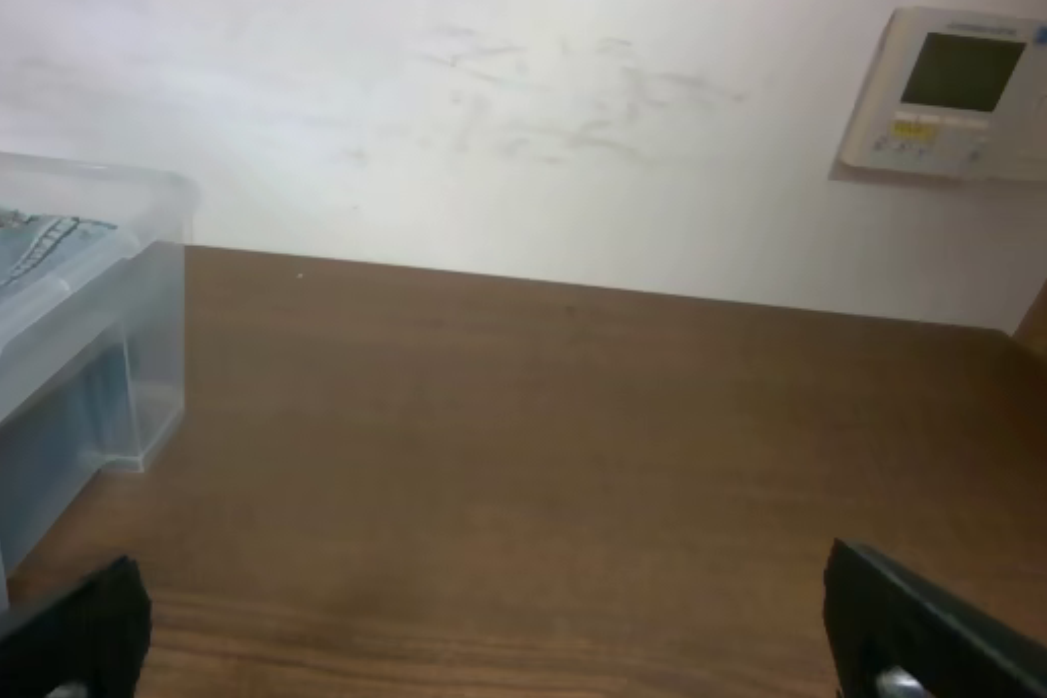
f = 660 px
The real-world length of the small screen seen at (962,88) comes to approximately 8.0 centimetres.
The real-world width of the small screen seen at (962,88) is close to 5.5 centimetres.
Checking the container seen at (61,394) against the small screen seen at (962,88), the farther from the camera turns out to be the small screen.
